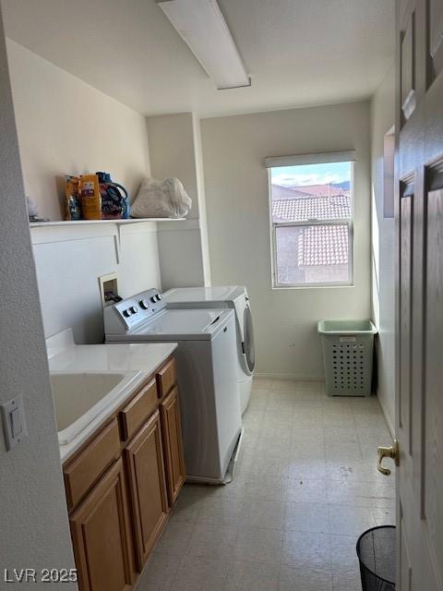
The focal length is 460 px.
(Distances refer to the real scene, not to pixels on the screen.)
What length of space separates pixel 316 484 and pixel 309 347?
1630 mm

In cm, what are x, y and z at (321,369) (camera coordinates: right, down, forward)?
(90, 67, 417)

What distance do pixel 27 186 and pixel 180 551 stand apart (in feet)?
6.13

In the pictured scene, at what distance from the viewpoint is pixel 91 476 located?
1556mm

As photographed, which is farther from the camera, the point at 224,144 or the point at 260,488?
the point at 224,144

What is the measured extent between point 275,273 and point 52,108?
92.7 inches

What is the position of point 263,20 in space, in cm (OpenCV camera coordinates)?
(18, -120, 203)

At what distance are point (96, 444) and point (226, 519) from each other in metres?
1.14

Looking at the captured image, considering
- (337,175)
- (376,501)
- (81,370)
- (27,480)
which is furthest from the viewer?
(337,175)

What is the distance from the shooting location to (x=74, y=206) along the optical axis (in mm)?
2393

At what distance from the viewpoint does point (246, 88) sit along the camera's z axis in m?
3.10

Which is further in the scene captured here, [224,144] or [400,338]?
[224,144]

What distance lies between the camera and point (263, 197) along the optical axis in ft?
13.2

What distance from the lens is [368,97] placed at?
360 cm

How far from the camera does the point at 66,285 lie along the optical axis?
8.16ft

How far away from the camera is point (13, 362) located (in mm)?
979

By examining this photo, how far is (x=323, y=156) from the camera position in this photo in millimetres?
3787

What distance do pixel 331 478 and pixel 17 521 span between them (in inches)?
83.4

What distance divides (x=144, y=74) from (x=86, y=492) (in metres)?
2.22

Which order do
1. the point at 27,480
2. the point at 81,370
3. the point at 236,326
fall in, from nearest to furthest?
1. the point at 27,480
2. the point at 81,370
3. the point at 236,326

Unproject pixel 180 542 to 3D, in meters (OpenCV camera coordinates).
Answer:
(-0.20, 1.20, 2.25)

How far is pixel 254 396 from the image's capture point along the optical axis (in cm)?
393

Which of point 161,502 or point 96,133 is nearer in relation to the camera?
point 161,502
